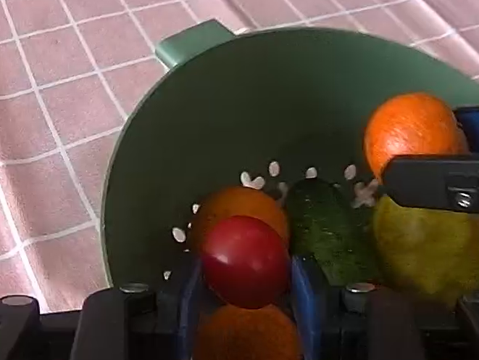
(1) Looking at the cherry tomato at (244, 258), how wide is it? (Unit: centimeters) Number only.
Solution: 2.6
(2) What's the camera depth reading for the cherry tomato at (244, 258)? (Unit: centimeters) Number only.
Solution: 13.8
